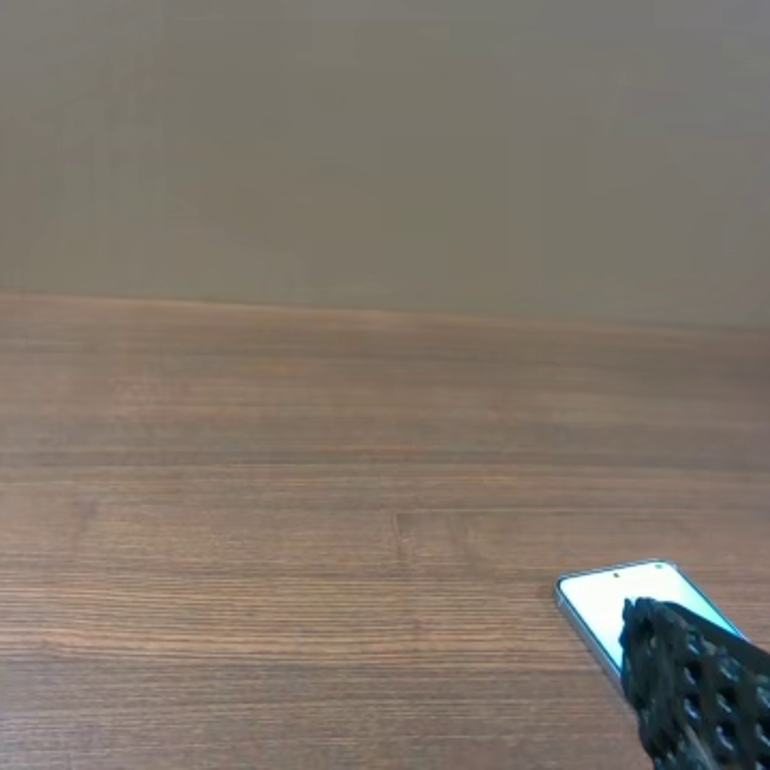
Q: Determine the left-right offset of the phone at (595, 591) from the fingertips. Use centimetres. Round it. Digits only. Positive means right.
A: +14
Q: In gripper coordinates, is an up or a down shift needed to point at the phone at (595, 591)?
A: down
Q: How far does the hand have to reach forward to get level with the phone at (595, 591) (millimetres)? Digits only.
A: 185
